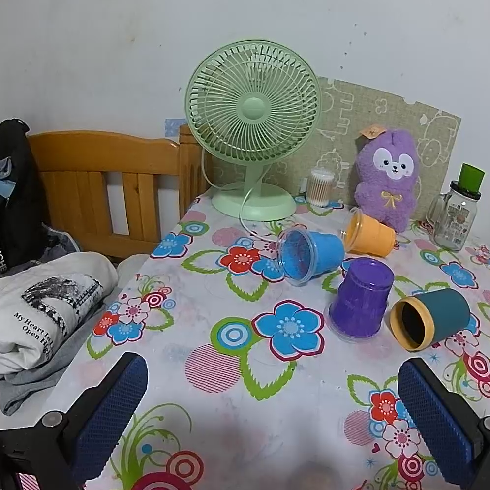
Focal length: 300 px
Need the farther of the purple cup at pixel <356, 312> and the orange cup at pixel <364, 234> from the camera.
orange cup
What's the range from the camera to the green desk fan? [cm] Number only.
40.0
Camera distance of the green lid? [cm] Number only.
49.1
